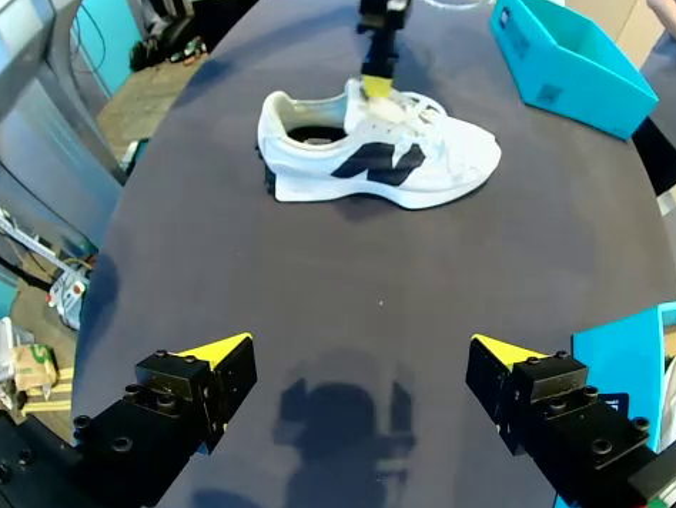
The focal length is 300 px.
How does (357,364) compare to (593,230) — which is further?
(593,230)

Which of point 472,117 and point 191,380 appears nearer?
point 191,380

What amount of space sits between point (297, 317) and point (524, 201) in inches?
12.75

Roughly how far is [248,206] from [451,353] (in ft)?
0.940

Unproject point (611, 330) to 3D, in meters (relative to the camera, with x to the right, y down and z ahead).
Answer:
(0.281, 0.089, 0.209)

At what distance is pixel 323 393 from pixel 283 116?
287 mm

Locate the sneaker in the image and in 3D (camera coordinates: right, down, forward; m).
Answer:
[378, 153], at (0.040, -0.100, 0.286)

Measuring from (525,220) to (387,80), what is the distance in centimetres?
25.7

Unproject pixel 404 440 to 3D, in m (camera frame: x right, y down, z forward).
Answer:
(0.062, 0.188, 0.254)

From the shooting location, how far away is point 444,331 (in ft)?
0.960

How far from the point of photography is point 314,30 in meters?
0.516

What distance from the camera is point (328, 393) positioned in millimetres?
276

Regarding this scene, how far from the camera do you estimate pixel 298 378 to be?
0.925ft

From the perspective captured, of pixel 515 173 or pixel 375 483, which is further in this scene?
pixel 515 173

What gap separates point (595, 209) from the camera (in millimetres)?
337

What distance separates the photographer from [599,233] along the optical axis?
322mm

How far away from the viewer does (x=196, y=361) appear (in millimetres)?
81

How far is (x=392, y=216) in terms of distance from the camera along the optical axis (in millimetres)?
343
